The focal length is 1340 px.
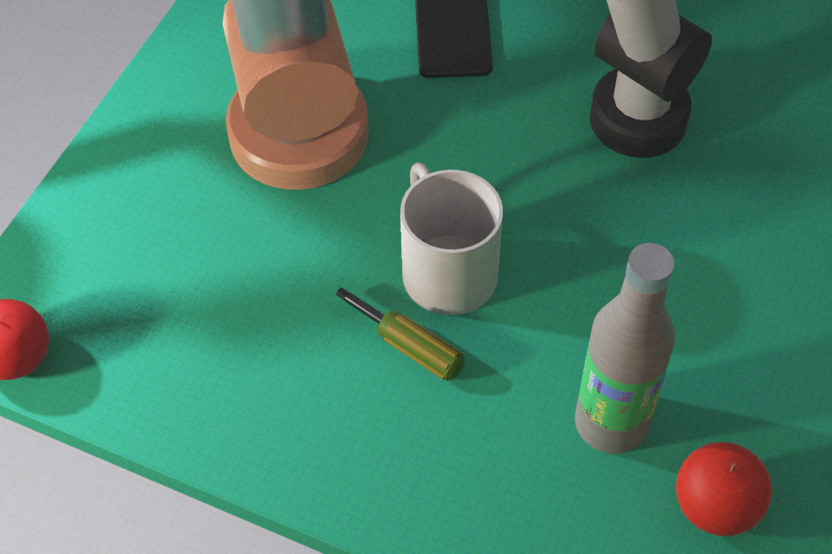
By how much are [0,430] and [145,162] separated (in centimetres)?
81.9

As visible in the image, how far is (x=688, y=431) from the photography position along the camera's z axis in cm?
107.6

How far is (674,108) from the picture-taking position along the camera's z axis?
1215 millimetres

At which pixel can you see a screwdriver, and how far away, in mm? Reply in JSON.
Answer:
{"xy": [412, 339], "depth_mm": 1096}

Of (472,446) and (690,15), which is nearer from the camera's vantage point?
(472,446)

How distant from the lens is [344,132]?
120.4 centimetres

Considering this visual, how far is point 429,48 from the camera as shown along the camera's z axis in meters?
1.294

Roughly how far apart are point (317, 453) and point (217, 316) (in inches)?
6.21

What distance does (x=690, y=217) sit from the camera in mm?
1191

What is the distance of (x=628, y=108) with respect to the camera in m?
1.203

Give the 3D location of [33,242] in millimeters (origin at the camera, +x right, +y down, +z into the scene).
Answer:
(-339, -30, 1183)

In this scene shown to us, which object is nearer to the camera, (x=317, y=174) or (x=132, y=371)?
(x=132, y=371)

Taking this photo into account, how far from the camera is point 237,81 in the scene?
3.713 feet

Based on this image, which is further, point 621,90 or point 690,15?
point 690,15

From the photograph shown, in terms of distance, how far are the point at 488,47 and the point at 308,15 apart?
0.885 ft

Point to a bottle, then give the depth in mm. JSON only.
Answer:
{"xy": [627, 356], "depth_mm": 944}

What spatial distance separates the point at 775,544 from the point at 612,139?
0.395 meters

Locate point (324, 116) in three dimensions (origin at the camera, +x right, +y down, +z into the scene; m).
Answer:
(-0.079, -0.138, 1.148)

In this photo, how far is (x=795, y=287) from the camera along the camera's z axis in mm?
1150
